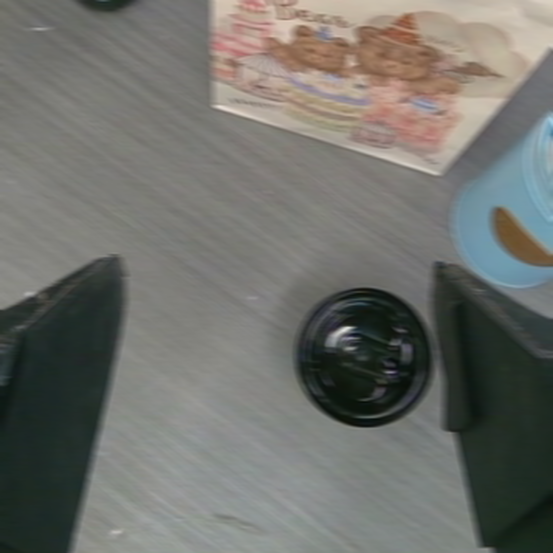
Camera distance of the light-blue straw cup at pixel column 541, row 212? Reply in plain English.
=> From the lens, the light-blue straw cup at pixel column 541, row 212 is about 39.3cm away.
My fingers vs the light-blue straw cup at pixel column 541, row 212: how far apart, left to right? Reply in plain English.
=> Compared with the fingertips, the light-blue straw cup at pixel column 541, row 212 sits off to the side by 16.7cm to the right.
